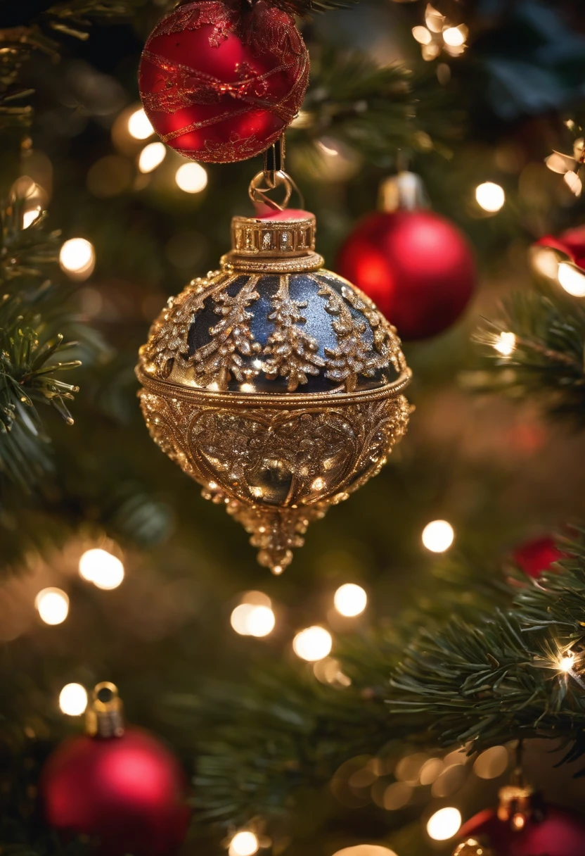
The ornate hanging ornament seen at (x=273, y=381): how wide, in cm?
approx. 7.8 cm
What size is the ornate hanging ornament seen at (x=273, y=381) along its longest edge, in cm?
approx. 11.2 cm
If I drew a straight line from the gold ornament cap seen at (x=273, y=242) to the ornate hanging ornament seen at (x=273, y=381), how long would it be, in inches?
approx. 1.8 in
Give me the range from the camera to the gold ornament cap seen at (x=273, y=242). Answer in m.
approx. 0.367 m
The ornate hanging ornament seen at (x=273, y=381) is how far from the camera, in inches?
approx. 13.8 in
